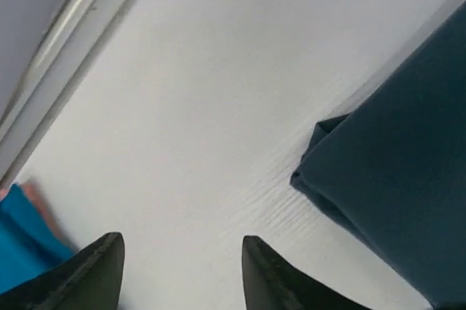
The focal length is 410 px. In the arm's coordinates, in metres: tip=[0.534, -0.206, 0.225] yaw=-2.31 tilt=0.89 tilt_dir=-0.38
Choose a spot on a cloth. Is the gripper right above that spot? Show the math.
Cloth: at (423, 173)
Where the gripper would land: (286, 200)
Gap right in the image ≈ 0.095 m
Gap up in the image ≈ 0.023 m
Image right, in the arm's axes = (cos(yaw), sin(yaw)) = (cos(-2.31), sin(-2.31)) = (-0.674, -0.739)
Image up, in the arm's axes = (-sin(yaw), cos(yaw)) = (0.739, -0.674)
Move = gap right × image right + gap up × image up = 0.095 × (-0.674, -0.739) + 0.023 × (0.739, -0.674) = (-0.047, -0.086) m
New position = tip + move = (0.534, -0.206) + (-0.047, -0.086) = (0.487, -0.292) m
Distance to move = √((-0.047)² + (-0.086)²) = 0.098 m
Lined up (within 0.02 m)? 0.098 ≥ 0.02, so no
